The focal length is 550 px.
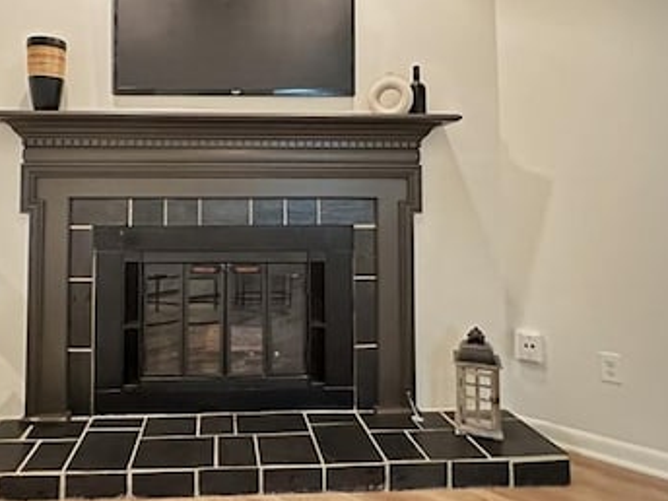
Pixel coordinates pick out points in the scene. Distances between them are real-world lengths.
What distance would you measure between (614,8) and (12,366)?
2.92 meters

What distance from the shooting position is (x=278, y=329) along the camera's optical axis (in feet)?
8.36

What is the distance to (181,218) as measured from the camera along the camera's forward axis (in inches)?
92.9

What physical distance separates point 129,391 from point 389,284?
124 centimetres

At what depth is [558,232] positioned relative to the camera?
255 centimetres

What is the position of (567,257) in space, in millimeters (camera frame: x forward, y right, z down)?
(2535, 959, 8)

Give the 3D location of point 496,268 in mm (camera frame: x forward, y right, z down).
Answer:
(2668, 706, 65)

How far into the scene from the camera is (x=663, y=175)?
7.59ft

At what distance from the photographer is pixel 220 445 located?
7.16ft

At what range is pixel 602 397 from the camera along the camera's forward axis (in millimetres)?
2513

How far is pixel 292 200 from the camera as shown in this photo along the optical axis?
2.46 metres

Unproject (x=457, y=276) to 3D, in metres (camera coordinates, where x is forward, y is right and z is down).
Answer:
(2.63, 0.53, 0.10)

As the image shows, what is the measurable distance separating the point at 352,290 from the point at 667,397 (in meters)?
1.22

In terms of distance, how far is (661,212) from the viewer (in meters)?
2.33

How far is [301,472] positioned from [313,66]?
1.65m

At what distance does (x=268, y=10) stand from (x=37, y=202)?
1.33 m

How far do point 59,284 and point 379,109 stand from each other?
1601 millimetres

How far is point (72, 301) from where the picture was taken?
2275 millimetres
